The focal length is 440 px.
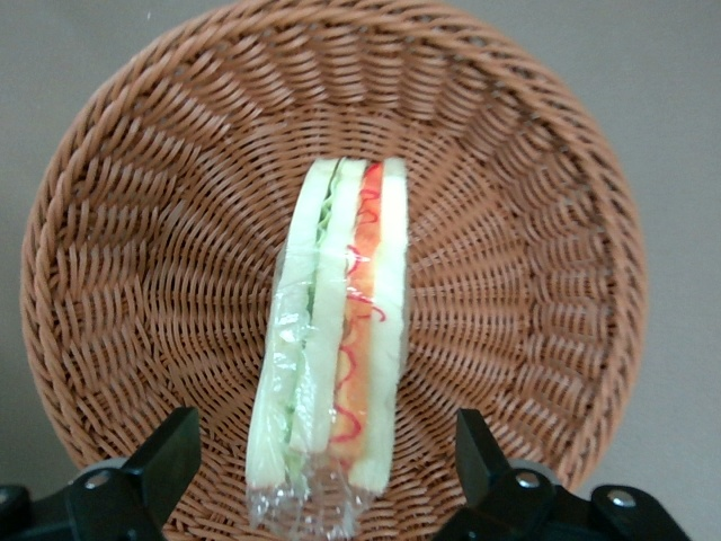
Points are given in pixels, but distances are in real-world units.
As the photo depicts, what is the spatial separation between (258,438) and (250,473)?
11mm

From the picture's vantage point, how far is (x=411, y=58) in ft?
0.658

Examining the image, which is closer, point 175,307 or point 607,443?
point 607,443

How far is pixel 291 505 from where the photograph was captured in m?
0.141

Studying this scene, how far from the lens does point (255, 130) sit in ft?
0.761

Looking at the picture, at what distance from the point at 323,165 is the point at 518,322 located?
139 millimetres

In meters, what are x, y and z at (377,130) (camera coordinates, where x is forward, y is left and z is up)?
(0.235, -0.008, 0.079)

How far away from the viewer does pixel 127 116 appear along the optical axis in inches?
7.64

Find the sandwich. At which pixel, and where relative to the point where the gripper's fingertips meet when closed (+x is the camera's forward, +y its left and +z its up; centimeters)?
(339, 327), offset (-0.2, -0.3, 3.4)

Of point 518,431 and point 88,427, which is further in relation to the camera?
point 518,431

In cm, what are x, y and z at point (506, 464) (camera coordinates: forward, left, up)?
(11.4, -3.8, -5.0)

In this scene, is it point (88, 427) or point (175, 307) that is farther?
point (175, 307)

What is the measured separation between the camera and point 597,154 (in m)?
0.193

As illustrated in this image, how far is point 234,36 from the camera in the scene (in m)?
0.187

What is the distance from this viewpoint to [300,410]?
0.467 feet

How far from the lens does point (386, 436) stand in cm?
15.0

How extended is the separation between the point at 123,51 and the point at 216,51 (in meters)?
0.083

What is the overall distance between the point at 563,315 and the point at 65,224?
25.2 centimetres
